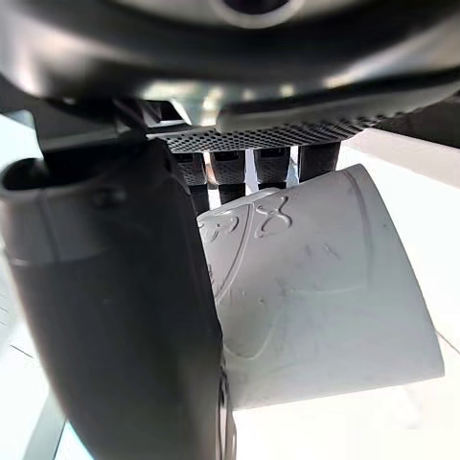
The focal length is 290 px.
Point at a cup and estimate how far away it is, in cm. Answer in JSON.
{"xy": [325, 288], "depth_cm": 8.6}
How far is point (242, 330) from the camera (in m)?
0.090
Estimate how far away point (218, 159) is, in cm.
12.6
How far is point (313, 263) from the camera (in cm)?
9.1
